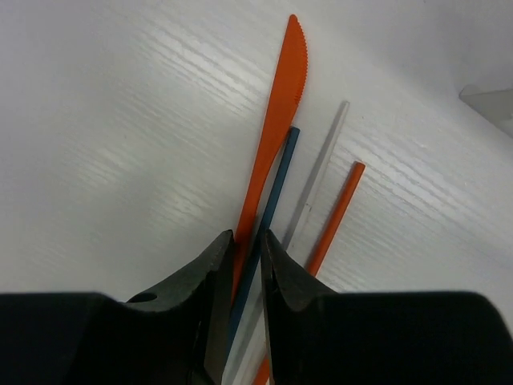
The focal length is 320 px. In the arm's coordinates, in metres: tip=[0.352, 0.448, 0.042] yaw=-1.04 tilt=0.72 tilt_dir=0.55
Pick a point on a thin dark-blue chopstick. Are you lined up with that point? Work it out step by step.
Thin dark-blue chopstick: at (274, 188)
Where the gripper would land, going straight down: (247, 232)
Error right in the picture ≈ 0.014 m
Error up in the picture ≈ 0.021 m
Picture right, in the arm's axes = (cos(yaw), sin(yaw)) = (cos(-1.04), sin(-1.04)) = (0.506, -0.862)
Picture up, in the arm's axes = (-sin(yaw), cos(yaw)) = (0.862, 0.506)
Move = error right × picture right + error up × picture up = 0.014 × (0.506, -0.862) + 0.021 × (0.862, 0.506) = (0.025, -0.001) m
Target = tip + move = (0.352, 0.448) + (0.025, -0.001) = (0.377, 0.447) m
Distance to move = √(0.025² + (-0.001)²) = 0.025 m
Lined up (within 0.02 m)? 0.025 ≥ 0.02, so no
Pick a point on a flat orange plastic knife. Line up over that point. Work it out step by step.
Flat orange plastic knife: at (276, 120)
Where the gripper would land, going straight down: (247, 232)
Error right in the picture ≈ 0.014 m
Error up in the picture ≈ 0.052 m
Picture right, in the arm's axes = (cos(yaw), sin(yaw)) = (cos(-1.04), sin(-1.04)) = (0.506, -0.862)
Picture up, in the arm's axes = (-sin(yaw), cos(yaw)) = (0.862, 0.506)
Move = error right × picture right + error up × picture up = 0.014 × (0.506, -0.862) + 0.052 × (0.862, 0.506) = (0.052, 0.014) m
Target = tip + move = (0.352, 0.448) + (0.052, 0.014) = (0.404, 0.462) m
Distance to move = √(0.052² + 0.014²) = 0.054 m
Already lined up (within 0.02 m)? 0.054 ≥ 0.02, so no
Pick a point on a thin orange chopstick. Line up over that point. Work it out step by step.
Thin orange chopstick: at (338, 207)
Where the gripper would land, going straight down: (247, 232)
Error right in the picture ≈ 0.044 m
Error up in the picture ≈ 0.011 m
Picture right, in the arm's axes = (cos(yaw), sin(yaw)) = (cos(-1.04), sin(-1.04)) = (0.506, -0.862)
Picture up, in the arm's axes = (-sin(yaw), cos(yaw)) = (0.862, 0.506)
Move = error right × picture right + error up × picture up = 0.044 × (0.506, -0.862) + 0.011 × (0.862, 0.506) = (0.032, -0.032) m
Target = tip + move = (0.352, 0.448) + (0.032, -0.032) = (0.384, 0.416) m
Distance to move = √(0.032² + (-0.032)²) = 0.045 m
Already lined up (within 0.02 m)? 0.045 ≥ 0.02, so no
